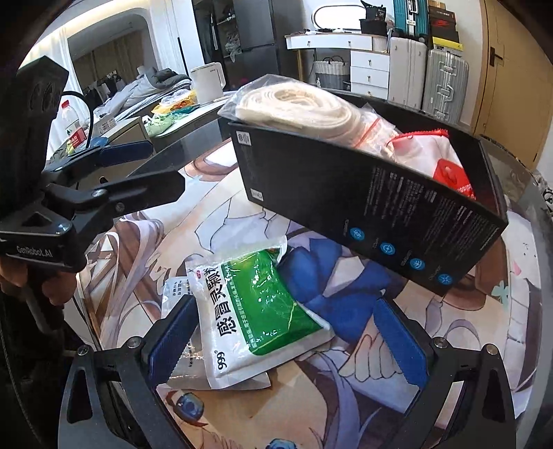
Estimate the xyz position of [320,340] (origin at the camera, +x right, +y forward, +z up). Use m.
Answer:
(0.017, 0.100, -0.052)

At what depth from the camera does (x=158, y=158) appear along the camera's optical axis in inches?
11.33

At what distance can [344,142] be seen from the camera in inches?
4.48

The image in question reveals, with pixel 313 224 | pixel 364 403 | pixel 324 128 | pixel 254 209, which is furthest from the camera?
pixel 254 209

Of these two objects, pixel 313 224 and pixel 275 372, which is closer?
pixel 275 372

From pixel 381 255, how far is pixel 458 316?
0.235 feet

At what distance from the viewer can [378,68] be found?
1.198 meters

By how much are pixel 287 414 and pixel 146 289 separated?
13.0 centimetres

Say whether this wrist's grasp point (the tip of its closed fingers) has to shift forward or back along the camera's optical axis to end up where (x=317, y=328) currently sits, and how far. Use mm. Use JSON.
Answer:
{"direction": "back", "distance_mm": 32}

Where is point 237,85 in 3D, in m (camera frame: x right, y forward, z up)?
(-0.625, 2.115, 1.956)

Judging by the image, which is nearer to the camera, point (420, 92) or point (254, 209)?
point (254, 209)

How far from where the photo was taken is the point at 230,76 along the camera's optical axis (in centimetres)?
206.2

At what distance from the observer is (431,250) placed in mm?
95

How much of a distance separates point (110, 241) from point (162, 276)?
104 mm

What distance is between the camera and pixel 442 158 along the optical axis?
0.089 metres

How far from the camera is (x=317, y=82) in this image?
1.722 meters

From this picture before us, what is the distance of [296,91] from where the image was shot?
120 mm

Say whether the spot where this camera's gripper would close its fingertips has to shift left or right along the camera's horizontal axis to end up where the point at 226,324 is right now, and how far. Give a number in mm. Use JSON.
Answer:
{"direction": "left", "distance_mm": 31}

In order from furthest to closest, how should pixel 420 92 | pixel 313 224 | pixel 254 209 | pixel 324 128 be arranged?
pixel 420 92 > pixel 254 209 > pixel 313 224 > pixel 324 128

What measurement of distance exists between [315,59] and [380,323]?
8.461 feet

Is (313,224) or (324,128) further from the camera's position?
(313,224)

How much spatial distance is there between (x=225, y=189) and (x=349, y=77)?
2.011 m

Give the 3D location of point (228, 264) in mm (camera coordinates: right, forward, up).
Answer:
(-34, 121, -15)

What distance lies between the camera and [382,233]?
11.2 cm

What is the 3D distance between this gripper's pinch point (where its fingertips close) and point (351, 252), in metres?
0.051

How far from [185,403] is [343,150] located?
0.161 meters

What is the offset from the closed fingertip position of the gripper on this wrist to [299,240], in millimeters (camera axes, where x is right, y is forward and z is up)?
(7, 20, 36)
